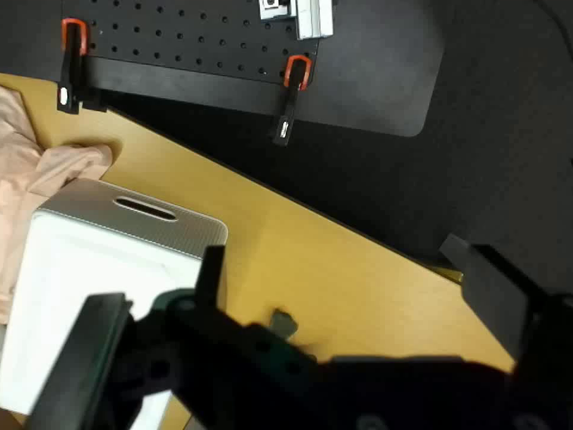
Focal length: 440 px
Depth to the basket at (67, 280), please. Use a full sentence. The estimated depth of the basket at (67, 280) from the camera is 622 mm.
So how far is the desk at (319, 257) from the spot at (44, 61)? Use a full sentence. Measured in 3D, the distance from the desk at (319, 257) to the spot at (44, 61) is 514 mm.
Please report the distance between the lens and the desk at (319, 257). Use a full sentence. The desk at (319, 257) sits 789 mm from the camera.
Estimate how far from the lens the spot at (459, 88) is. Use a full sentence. Seen from the camera, the spot at (459, 88) lies at a depth of 1435 mm.
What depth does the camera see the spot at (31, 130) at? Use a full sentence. The spot at (31, 130) has a depth from the camera of 688 mm.
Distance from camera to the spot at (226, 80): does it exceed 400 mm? yes
